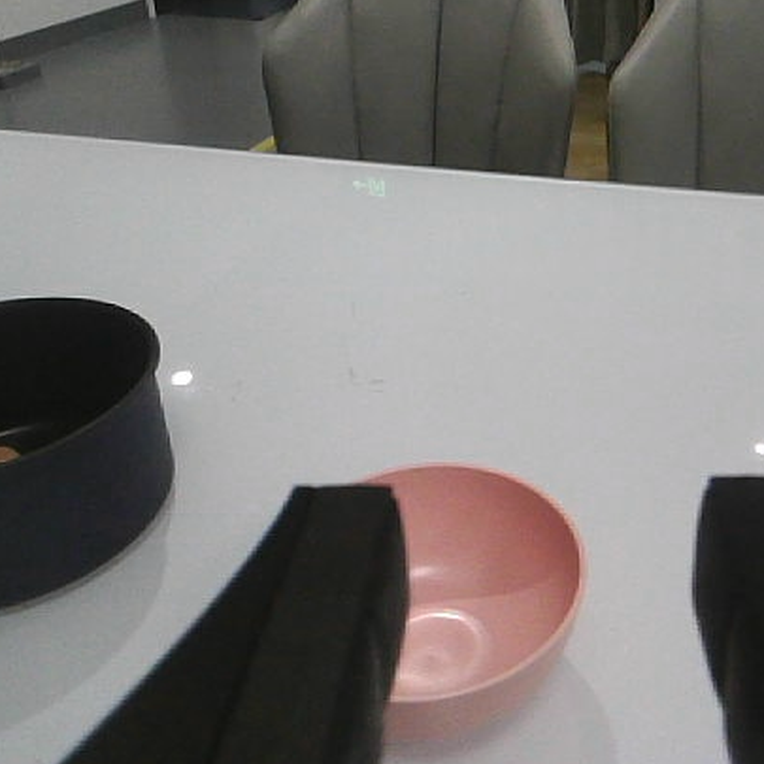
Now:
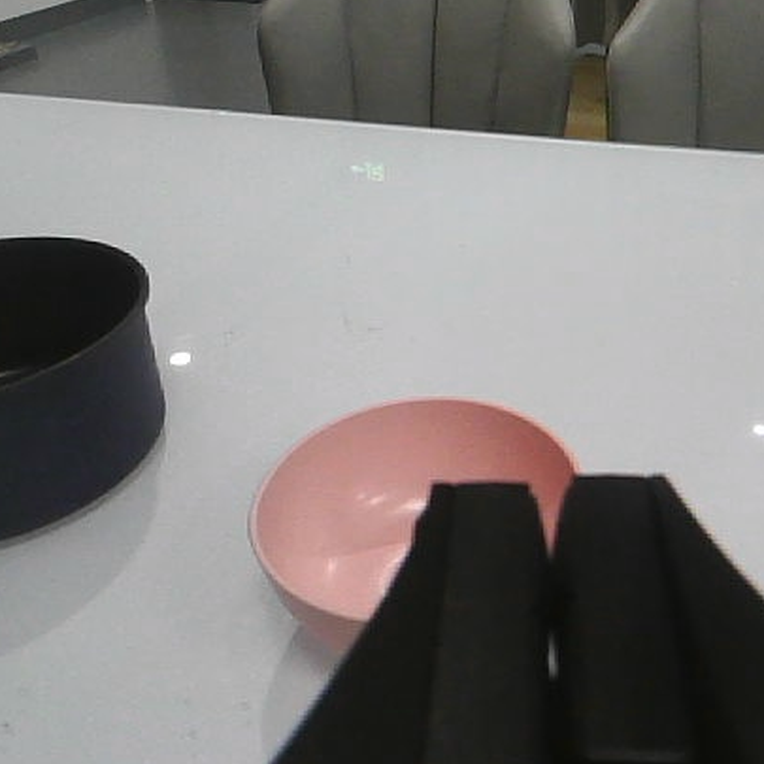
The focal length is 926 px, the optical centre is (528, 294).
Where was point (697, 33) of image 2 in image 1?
[696, 66]
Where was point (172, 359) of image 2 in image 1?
[180, 414]
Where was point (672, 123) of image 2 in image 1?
[672, 155]
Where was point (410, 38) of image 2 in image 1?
[412, 69]
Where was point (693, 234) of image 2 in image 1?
[692, 281]
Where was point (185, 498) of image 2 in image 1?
[193, 562]
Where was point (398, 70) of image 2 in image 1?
[401, 101]
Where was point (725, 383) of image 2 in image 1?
[724, 440]
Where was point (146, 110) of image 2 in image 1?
[152, 148]
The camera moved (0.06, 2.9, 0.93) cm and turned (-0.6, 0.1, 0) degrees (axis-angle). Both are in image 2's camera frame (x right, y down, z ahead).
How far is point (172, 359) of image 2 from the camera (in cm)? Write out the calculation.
In image 1: (180, 414)
Lens distortion: small
Without the rotation = (180, 414) rotated by (0.6, -0.1, 0) degrees = (179, 404)
Disparity in y = 404 - 359 = 45 px
Pixels from centre = 404 - 294 = 110 px
Depth = (focal length * move down - pixels from centre * move ahead) / disparity = (926 * 2.9 - 110 * 0.93) / 45 = (2685.4 - 102.3) / 45 = 2583.1 / 45 = 57.4 cm
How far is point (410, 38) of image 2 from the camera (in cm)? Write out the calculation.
In image 1: (412, 69)
Lens distortion: small
Without the rotation = (412, 69) rotated by (0.6, -0.1, 0) degrees = (410, 59)
Disparity in y = 59 - 38 = 21 px
Pixels from centre = 59 - 294 = -235 px
Depth = (focal length * move down - pixels from centre * move ahead) / disparity = (926 * 2.9 - (-235) * 0.93) / 21 = (2685.4 - (-218.55)) / 21 = 2903.95 / 21 = 138.3 cm
